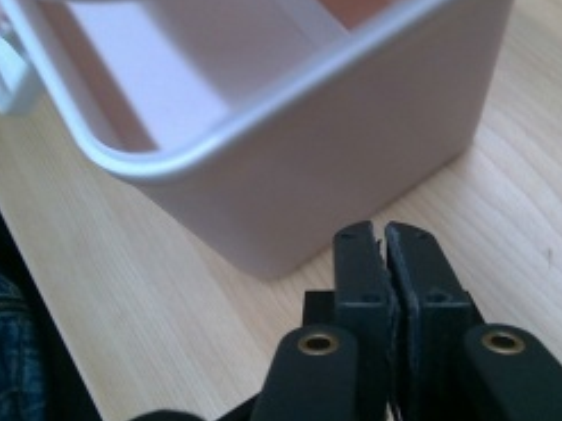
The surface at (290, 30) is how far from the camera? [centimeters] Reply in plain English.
The distance between the lens and the surface at (290, 30) is 30.3 centimeters.
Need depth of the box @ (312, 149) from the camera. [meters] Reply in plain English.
The estimated depth of the box @ (312, 149) from the camera is 0.162 meters.
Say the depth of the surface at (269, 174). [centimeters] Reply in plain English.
The distance between the lens and the surface at (269, 174) is 15.9 centimeters.
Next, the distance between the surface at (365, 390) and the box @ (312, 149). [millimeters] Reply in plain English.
The direct distance between the surface at (365, 390) and the box @ (312, 149) works out to 99 millimeters.
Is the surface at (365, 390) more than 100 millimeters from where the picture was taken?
no
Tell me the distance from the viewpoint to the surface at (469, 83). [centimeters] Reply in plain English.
From where the picture was taken, the surface at (469, 83) is about 18.9 centimeters away.
